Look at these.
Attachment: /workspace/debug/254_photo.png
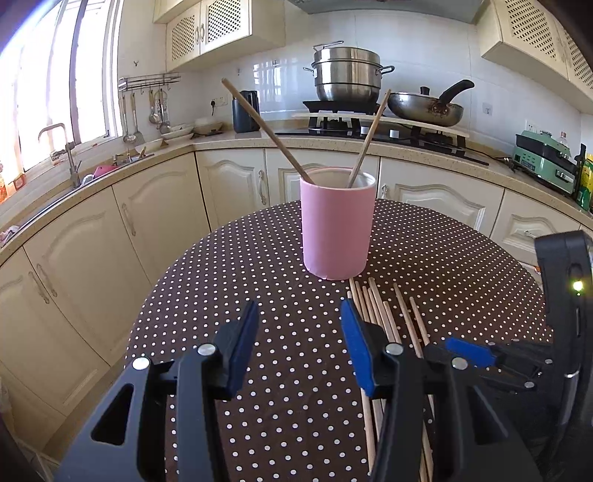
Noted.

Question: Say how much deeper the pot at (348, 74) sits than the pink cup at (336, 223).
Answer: 428 millimeters.

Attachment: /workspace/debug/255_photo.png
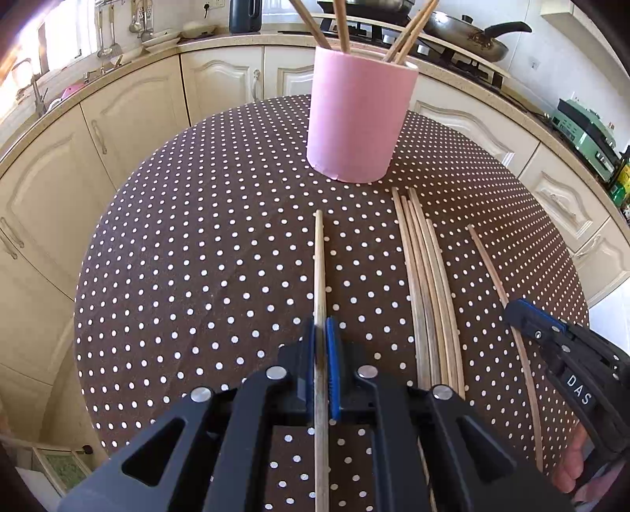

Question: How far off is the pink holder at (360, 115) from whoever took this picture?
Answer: 149 millimeters.

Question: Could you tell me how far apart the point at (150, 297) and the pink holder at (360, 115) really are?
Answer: 189 millimeters.

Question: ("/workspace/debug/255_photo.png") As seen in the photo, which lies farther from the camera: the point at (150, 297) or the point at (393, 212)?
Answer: The point at (393, 212).

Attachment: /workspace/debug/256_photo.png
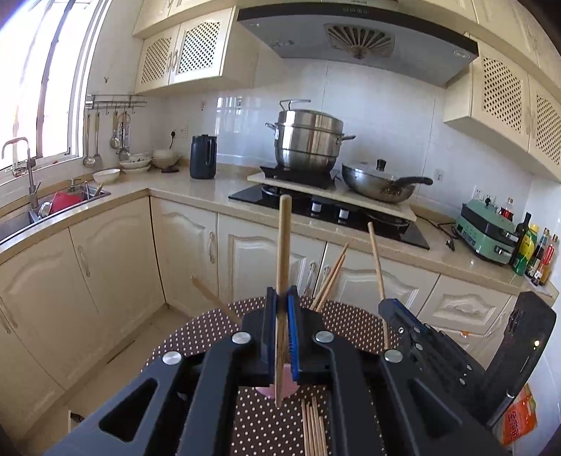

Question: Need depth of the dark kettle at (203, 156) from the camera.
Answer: 1042 millimeters.

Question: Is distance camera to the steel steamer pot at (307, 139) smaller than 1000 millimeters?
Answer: Yes.

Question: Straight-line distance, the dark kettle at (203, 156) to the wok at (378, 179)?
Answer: 823 millimeters.

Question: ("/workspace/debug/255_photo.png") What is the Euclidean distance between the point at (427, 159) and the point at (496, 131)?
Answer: 427 millimeters.

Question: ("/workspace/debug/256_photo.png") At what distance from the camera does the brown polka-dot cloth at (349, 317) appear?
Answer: 459 millimeters.

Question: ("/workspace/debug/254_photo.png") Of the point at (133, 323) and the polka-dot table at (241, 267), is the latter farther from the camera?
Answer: No.

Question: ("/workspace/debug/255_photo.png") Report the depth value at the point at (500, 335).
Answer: 137 millimeters.

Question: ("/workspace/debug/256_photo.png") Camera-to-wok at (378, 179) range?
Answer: 709 millimeters.

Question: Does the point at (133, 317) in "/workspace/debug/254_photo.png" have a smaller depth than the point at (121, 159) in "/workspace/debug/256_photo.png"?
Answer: Yes.

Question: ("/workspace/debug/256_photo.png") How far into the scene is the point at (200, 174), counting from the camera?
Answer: 1078 millimeters.

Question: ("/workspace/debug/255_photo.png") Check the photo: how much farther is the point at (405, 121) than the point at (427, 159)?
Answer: 58 millimeters.

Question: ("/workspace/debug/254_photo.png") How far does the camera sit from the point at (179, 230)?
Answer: 966 millimeters.

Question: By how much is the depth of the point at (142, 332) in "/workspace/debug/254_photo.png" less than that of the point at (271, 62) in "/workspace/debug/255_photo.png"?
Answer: 336 millimeters.

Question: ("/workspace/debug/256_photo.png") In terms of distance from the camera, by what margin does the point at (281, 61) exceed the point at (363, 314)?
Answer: 551 millimeters.

